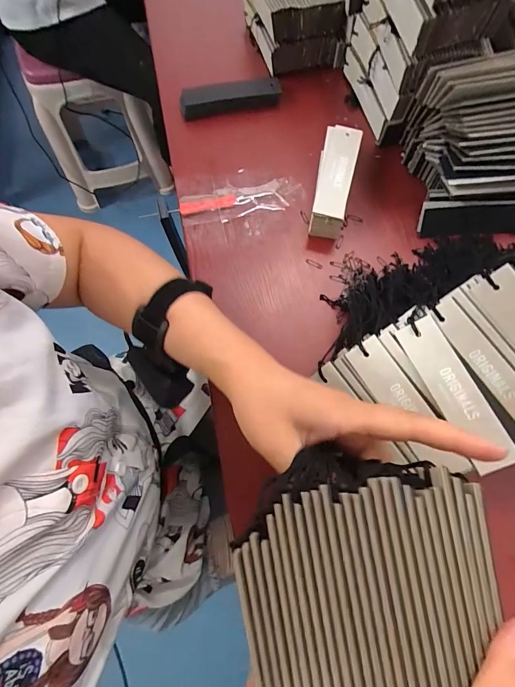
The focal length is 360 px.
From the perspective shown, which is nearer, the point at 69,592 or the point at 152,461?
the point at 69,592

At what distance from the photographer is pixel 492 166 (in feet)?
1.166

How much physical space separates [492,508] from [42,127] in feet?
4.703

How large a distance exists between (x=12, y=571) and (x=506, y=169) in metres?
0.515

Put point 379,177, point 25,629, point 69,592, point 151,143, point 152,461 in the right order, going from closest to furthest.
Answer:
point 25,629 → point 69,592 → point 152,461 → point 379,177 → point 151,143

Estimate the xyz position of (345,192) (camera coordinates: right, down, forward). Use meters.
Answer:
(0.093, -0.158, 0.376)

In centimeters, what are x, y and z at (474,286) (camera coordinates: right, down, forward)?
(17.3, -4.5, 28.6)

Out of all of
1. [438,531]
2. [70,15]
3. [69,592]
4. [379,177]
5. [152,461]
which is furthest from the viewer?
[70,15]

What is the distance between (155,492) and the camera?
369mm

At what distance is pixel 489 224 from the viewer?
1.341 ft

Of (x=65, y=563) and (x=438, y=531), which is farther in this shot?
(x=65, y=563)

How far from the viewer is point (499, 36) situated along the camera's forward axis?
0.350 meters

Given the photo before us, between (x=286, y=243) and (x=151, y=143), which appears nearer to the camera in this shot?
(x=286, y=243)

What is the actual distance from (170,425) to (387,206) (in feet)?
1.289

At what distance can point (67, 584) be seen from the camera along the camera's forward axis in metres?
0.224

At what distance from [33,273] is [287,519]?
9.85 inches

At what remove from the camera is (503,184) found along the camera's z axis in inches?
14.57

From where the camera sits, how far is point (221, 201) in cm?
41.5

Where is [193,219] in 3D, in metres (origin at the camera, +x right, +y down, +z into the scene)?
(-0.074, -0.142, 0.411)

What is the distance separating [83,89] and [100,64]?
10.4 centimetres

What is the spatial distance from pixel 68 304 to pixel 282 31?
1.470 feet

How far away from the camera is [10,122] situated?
1403 millimetres

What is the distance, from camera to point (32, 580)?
209 millimetres
